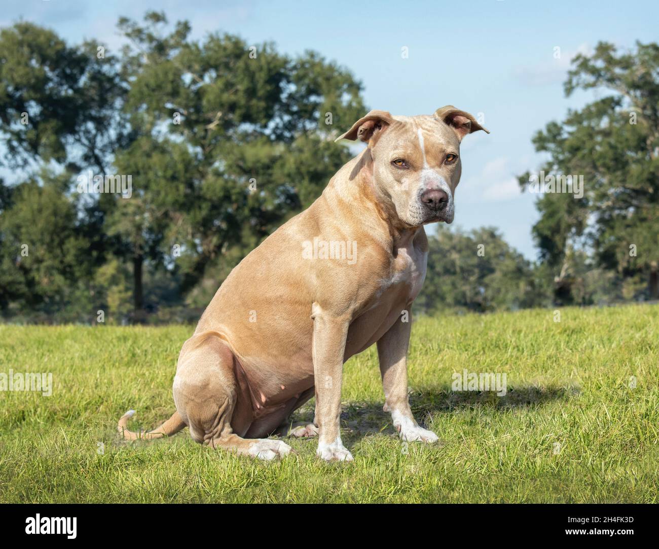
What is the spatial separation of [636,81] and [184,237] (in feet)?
80.7

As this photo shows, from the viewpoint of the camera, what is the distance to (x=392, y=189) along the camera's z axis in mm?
4711

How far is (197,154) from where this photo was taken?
109 ft

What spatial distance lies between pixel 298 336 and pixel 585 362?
147 inches

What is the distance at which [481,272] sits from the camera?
6169cm

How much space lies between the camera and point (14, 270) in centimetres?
3256

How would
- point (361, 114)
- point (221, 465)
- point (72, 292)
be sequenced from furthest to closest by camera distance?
point (72, 292) → point (361, 114) → point (221, 465)

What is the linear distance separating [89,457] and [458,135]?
145 inches

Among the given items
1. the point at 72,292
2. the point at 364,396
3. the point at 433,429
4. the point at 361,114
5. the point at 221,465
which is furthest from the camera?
the point at 72,292

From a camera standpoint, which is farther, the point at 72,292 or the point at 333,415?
the point at 72,292

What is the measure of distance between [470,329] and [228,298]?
5.38 meters

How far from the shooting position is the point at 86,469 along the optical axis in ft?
16.6

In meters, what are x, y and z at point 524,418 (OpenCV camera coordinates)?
(1.57, 1.16, 5.61)

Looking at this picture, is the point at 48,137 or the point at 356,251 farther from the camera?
the point at 48,137

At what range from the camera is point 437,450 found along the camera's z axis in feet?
16.3

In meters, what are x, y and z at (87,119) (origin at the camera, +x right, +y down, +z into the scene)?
(-12.80, -8.18, 36.84)

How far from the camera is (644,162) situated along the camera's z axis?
35531mm

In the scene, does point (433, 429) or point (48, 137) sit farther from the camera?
point (48, 137)

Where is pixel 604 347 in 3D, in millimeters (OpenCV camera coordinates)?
(3158, 841, 7984)

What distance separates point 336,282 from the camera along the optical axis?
15.8 feet

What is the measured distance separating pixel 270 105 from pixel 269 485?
3182cm

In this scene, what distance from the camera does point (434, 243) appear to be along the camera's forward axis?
214ft
